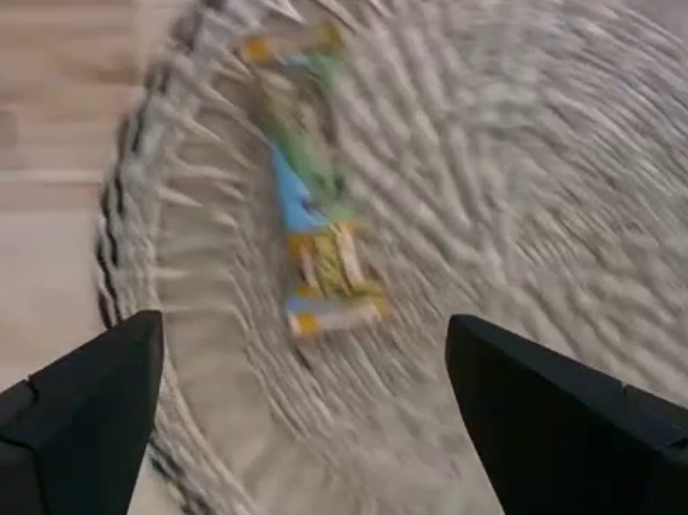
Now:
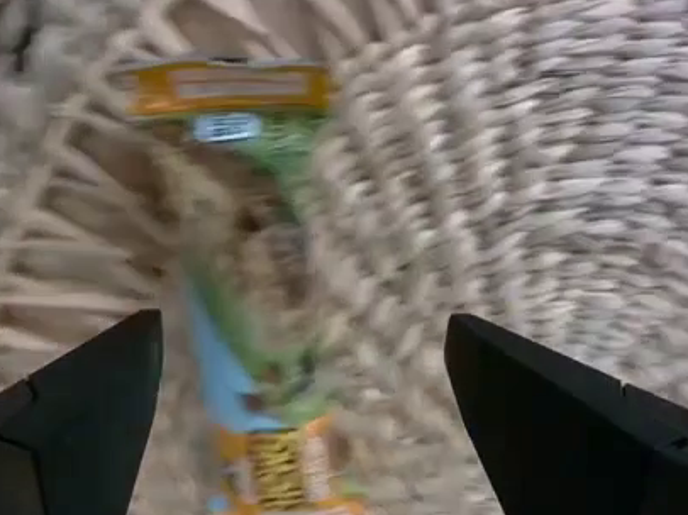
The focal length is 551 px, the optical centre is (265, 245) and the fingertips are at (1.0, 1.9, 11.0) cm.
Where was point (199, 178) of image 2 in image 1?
[275, 77]
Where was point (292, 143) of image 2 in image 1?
[322, 62]
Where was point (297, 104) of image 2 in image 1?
[324, 45]
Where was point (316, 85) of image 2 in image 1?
[333, 37]
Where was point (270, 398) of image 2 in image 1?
[320, 201]
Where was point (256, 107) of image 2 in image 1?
[305, 48]
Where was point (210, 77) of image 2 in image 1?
[283, 39]
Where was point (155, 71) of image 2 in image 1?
[257, 38]
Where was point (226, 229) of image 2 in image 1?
[291, 101]
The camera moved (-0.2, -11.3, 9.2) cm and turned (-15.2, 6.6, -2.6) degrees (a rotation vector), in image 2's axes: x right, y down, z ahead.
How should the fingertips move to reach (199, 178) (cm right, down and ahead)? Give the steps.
Same point in image 1: (275, 77)
Lens distortion: small
Without the rotation = (275, 77) rotated by (15.2, -6.6, 2.6) degrees = (220, -103)
Shift in y = -103 − 178 = -281 px
Pixels from centre = -103 − 245 = -348 px
Depth = (focal length × move down − pixels from centre × move ahead) ÷ shift = (551 × (-11.3) − (-348) × 9.2) ÷ (-281) = (-6226.3 − (-3201.6)) ÷ (-281) = -3024.7 ÷ (-281) = 10.8 cm
Right of the camera = (x − centre x) × depth ÷ focal length = (199 − 265) × 10.8 ÷ 551 = -1.3 cm
Down from the camera = (y − centre y) × depth ÷ focal length = (178 − 245) × 10.8 ÷ 551 = -1.3 cm
From the fingertips = (right, down, depth) − fingertips = (-1.3, -1.3, 10.8) − (1.0, 1.9, 11.0) = (-2.3, -3.2, -0.2) cm
Is that point where the fingertips would close? no
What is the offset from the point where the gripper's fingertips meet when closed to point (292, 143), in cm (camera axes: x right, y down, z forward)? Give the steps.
Same point in image 1: (322, 62)
Lens distortion: small
Without the rotation = (322, 62) rotated by (15.2, -6.6, 2.6) degrees = (274, -117)
Shift in y = -117 − 143 = -260 px
Pixels from centre = -117 − 245 = -362 px
Depth = (focal length × move down − pixels from centre × move ahead) ÷ shift = (551 × (-11.3) − (-362) × 9.2) ÷ (-260) = (-6226.3 − (-3330.4)) ÷ (-260) = -2895.9 ÷ (-260) = 11.1 cm
Right of the camera = (x − centre x) × depth ÷ focal length = (292 − 265) × 11.1 ÷ 551 = 0.5 cm
Down from the camera = (y − centre y) × depth ÷ focal length = (143 − 245) × 11.1 ÷ 551 = -2.1 cm
From the fingertips = (right, down, depth) − fingertips = (0.5, -2.1, 11.1) − (1.0, 1.9, 11.0) = (-0.5, -4.0, 0.1) cm
Is that point where the fingertips would close? no
